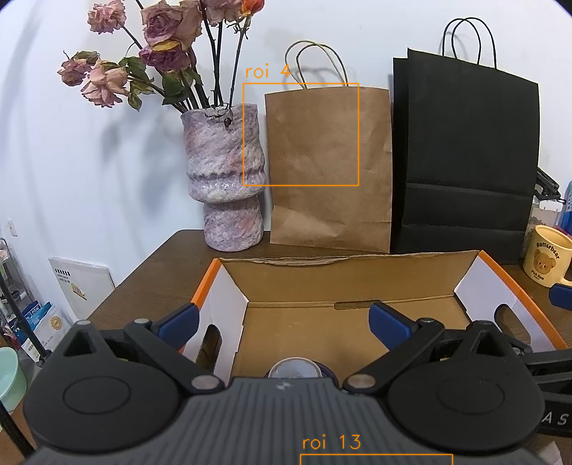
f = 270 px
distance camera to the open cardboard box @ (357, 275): 30 cm
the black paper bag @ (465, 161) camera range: 32 cm
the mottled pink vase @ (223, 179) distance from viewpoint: 39 cm
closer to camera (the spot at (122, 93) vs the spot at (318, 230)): the spot at (122, 93)
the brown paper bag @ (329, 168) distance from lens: 41 cm
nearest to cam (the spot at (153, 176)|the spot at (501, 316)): the spot at (501, 316)
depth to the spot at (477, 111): 28 cm
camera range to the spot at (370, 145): 38 cm
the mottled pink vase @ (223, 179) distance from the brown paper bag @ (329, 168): 17 cm
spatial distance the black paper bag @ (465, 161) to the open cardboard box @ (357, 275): 24 cm
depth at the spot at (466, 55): 32 cm
